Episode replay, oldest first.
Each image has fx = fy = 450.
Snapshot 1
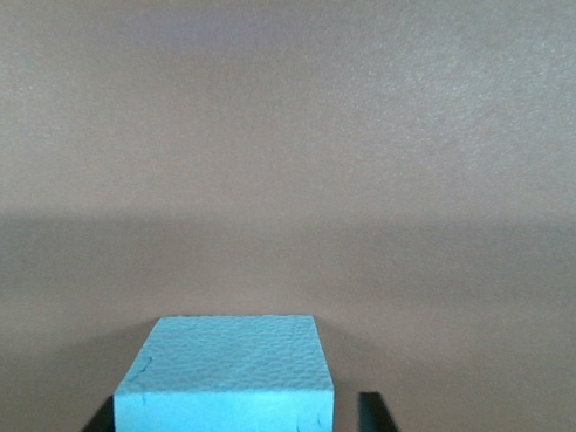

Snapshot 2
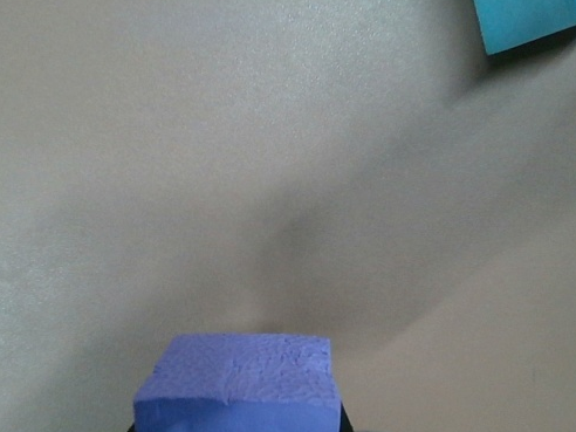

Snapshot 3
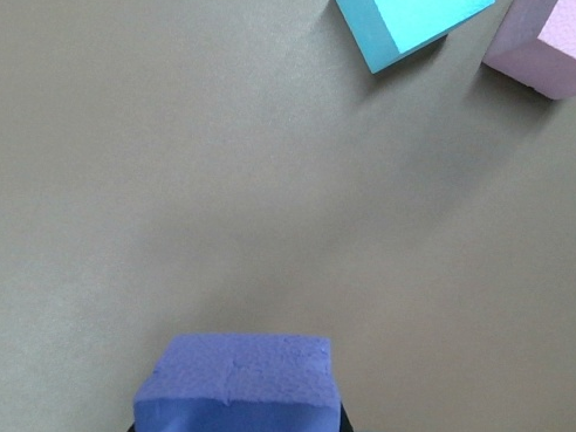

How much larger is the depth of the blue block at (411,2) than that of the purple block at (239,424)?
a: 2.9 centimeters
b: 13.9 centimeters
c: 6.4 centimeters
b
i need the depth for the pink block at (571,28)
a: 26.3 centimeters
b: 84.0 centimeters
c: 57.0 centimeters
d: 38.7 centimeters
a
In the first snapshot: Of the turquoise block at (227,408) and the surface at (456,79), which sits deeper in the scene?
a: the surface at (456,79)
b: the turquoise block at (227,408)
a
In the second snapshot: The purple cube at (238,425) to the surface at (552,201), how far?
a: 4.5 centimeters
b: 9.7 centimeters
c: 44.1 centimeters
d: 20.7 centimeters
d
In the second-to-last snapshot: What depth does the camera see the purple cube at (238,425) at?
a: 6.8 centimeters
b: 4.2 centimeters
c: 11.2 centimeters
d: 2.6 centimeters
c
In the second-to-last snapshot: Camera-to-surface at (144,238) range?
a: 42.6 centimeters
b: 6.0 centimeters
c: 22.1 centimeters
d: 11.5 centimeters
c
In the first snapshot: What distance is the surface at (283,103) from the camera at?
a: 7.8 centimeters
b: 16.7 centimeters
b
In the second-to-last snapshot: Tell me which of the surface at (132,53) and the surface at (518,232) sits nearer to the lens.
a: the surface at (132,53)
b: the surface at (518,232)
a
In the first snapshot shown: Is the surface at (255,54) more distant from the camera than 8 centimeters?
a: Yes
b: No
a
